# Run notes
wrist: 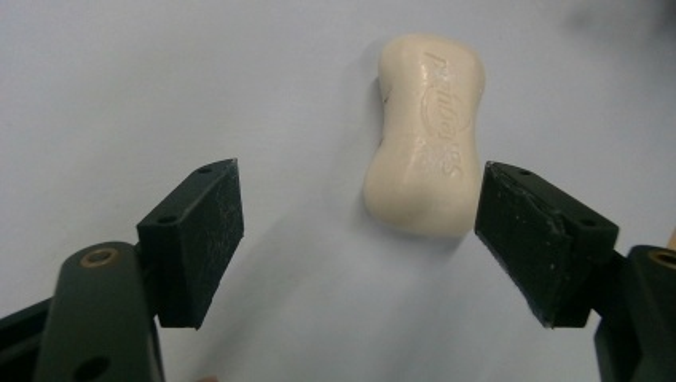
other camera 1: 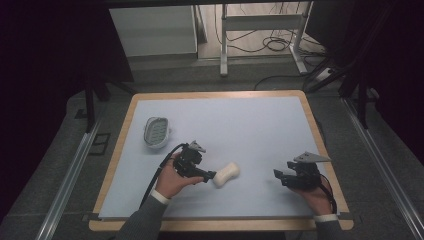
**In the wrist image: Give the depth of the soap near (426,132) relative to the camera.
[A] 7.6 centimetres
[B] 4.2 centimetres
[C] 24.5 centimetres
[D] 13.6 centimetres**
D

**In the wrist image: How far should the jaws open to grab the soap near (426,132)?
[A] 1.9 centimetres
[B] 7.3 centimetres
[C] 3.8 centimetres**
C

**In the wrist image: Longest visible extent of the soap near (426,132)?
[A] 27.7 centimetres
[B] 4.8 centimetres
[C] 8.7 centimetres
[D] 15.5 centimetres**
C

